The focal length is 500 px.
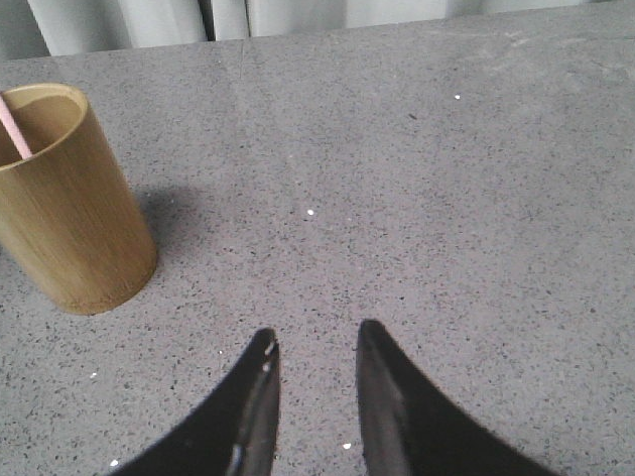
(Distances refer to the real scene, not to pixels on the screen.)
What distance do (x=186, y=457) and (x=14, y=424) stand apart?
0.284m

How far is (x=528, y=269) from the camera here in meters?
0.339

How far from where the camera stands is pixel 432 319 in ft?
1.044

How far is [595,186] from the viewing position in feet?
1.273

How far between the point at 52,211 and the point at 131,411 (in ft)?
0.399

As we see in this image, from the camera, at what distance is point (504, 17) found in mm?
582

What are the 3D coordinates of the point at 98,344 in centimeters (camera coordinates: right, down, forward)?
(-14.0, 6.8, 32.0)

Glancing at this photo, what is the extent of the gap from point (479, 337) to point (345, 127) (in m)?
0.235

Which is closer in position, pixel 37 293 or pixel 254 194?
pixel 37 293

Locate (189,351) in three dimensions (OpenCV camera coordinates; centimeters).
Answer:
(-8.0, 7.1, 31.3)

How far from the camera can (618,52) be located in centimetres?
51.5

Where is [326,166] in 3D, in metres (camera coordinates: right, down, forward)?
(0.007, -0.061, 0.425)

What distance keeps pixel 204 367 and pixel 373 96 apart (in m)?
0.314

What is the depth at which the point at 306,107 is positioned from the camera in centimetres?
48.7

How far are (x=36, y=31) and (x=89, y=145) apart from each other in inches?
17.91

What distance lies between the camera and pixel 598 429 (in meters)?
0.268

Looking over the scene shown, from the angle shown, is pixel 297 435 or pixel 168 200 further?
pixel 168 200

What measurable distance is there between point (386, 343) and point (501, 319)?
23.8 centimetres

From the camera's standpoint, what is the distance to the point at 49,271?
29.8 cm

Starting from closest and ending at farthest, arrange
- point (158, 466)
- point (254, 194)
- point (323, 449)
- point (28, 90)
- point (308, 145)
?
1. point (158, 466)
2. point (323, 449)
3. point (28, 90)
4. point (254, 194)
5. point (308, 145)

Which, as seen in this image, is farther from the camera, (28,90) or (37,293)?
(37,293)

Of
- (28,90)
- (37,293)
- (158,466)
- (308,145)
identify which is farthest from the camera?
(308,145)

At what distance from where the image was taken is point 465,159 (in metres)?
0.419
